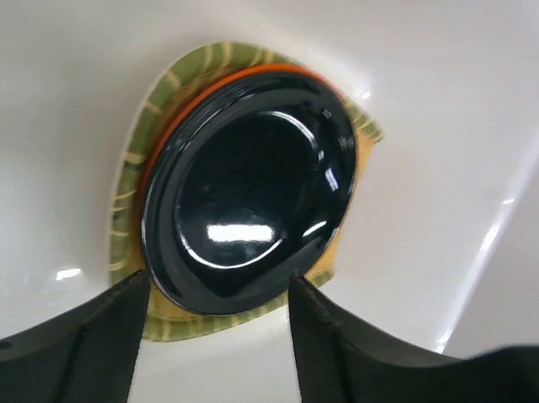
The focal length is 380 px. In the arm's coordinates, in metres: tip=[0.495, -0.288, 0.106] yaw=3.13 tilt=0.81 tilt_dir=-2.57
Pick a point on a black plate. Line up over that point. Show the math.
Black plate: at (249, 187)
Going straight down, the gripper lands at: (154, 234)
Error right in the image ≈ 0.066 m
Error up in the image ≈ 0.008 m
Image right, in the arm's axes = (cos(yaw), sin(yaw)) = (cos(3.13), sin(3.13)) = (-1.000, 0.012)
Image up, in the arm's axes = (-sin(yaw), cos(yaw)) = (-0.012, -1.000)
Move = error right * image right + error up * image up = 0.066 * (-1.000, 0.012) + 0.008 * (-0.012, -1.000) = (-0.066, -0.007) m
Target = tip + move = (0.495, -0.288) + (-0.066, -0.007) = (0.429, -0.295) m
Distance to move = sqrt((-0.066)^2 + (-0.007)^2) = 0.066 m
Already lined up (within 0.02 m)? 0.066 >= 0.02, so no
